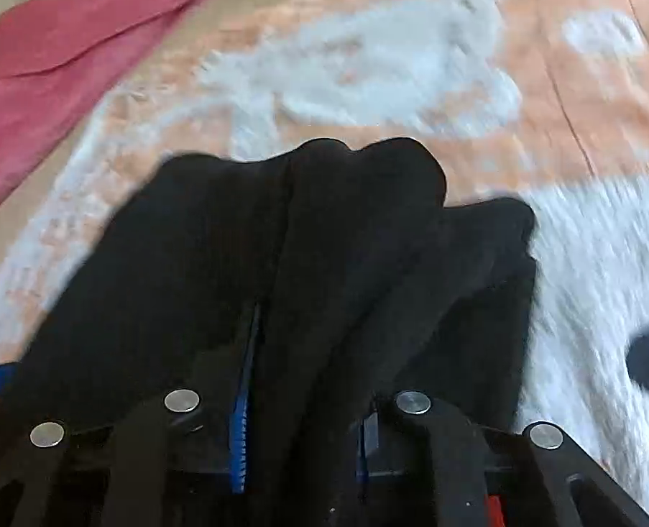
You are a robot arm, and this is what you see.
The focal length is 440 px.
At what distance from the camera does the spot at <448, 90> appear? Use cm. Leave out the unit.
25.5
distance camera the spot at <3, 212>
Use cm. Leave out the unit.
55.1
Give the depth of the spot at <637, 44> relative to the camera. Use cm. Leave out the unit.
20.4
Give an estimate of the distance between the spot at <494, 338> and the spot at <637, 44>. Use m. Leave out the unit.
0.229
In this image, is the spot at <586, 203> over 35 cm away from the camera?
No
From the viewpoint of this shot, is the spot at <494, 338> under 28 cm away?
Yes
